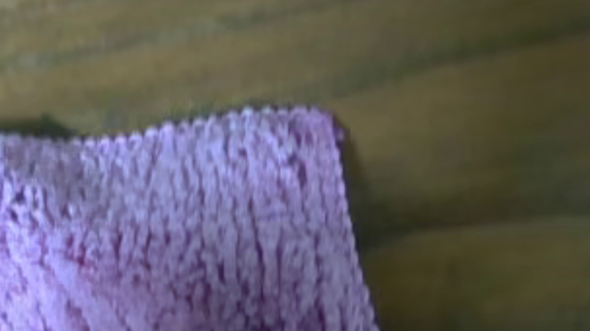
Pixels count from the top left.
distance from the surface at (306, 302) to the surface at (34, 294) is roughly 1.9 inches
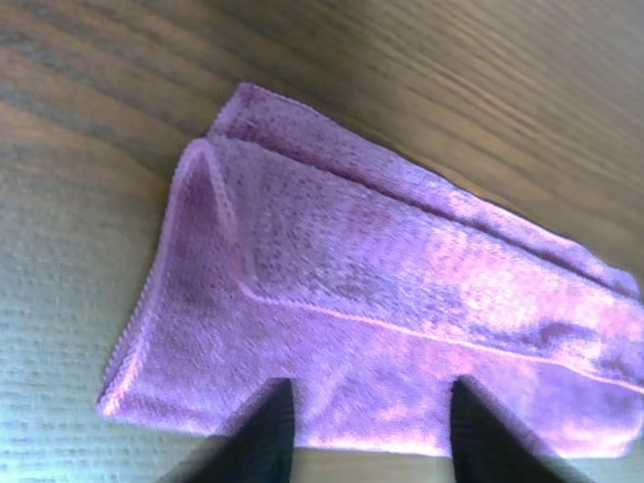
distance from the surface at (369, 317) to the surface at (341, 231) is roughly 1.5 inches
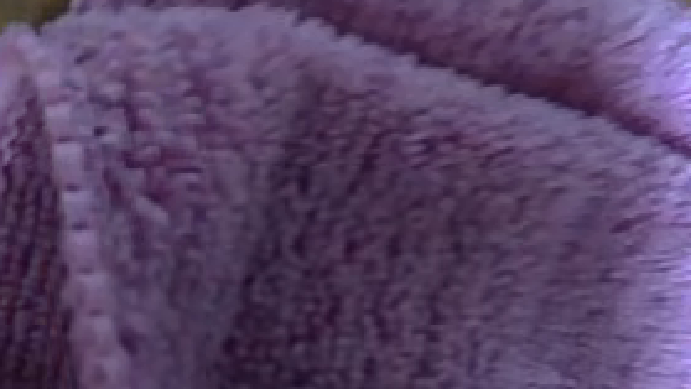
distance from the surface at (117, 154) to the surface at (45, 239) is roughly 0.4 inches
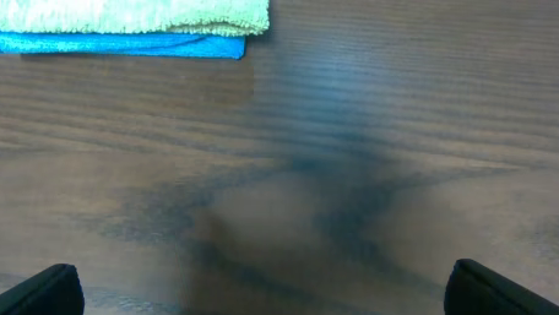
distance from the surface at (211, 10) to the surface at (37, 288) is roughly 6.1 inches
